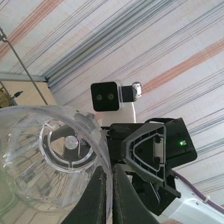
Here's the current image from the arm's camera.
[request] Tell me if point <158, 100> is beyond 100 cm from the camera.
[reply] no
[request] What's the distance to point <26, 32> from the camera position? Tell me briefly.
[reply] Along the camera's viewing axis, point <26, 32> is 48.5 cm out.
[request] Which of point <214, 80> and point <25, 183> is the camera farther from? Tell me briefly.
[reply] Comparing point <25, 183> and point <214, 80>, the more distant object is point <214, 80>.
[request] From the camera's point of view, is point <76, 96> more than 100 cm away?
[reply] no
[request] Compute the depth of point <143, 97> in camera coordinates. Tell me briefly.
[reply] The distance from the camera to point <143, 97> is 71.1 cm.
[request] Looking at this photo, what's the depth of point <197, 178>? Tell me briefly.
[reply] From the viewpoint of this photo, point <197, 178> is 69.1 cm away.
